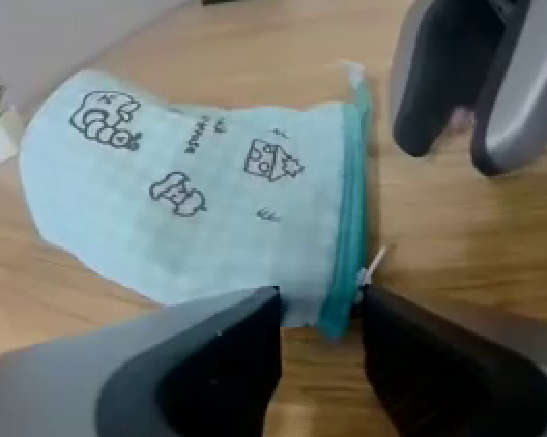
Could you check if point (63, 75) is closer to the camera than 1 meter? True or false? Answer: True
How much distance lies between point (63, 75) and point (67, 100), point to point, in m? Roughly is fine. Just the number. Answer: 0.56
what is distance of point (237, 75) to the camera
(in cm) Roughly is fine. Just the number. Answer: 31
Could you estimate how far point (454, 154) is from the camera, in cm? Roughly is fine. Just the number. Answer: 16
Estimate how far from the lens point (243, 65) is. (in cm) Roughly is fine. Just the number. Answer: 33
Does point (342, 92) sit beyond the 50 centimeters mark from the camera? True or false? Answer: False
